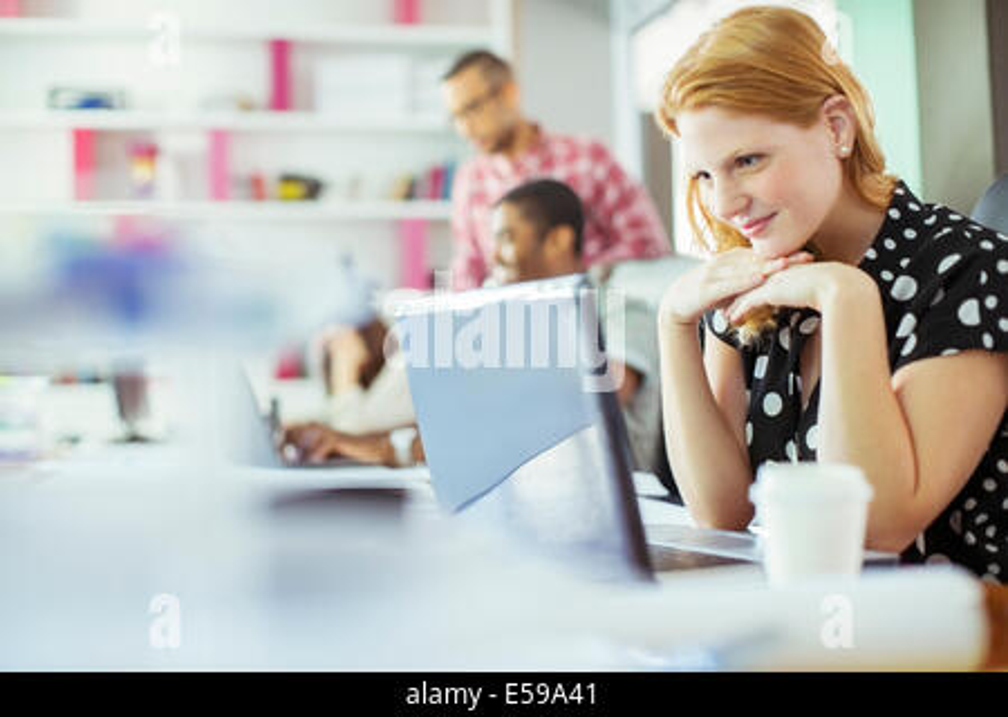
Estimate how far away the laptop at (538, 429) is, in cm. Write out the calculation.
Endpoints: (542, 279), (609, 578)
Actual size ≈ 28.5 cm
Size in the image = √((609 - 542)² + (578 - 279)²) = 306 px
Focal length ≈ 2610 px
Distance = focal length × actual size / size in the image = 2610 × 28.5 / 306 = 243.1 cm
